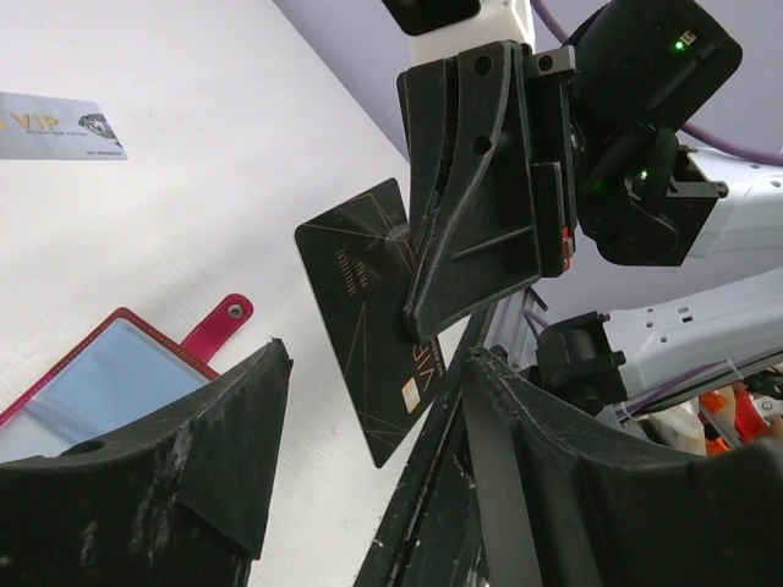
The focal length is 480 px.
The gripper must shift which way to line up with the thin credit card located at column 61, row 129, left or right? left
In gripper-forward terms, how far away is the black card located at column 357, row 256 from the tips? 2.4 cm
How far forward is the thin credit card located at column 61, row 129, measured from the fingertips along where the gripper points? 22.0 cm
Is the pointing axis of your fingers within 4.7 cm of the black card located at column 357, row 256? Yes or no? yes
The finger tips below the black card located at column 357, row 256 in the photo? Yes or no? yes
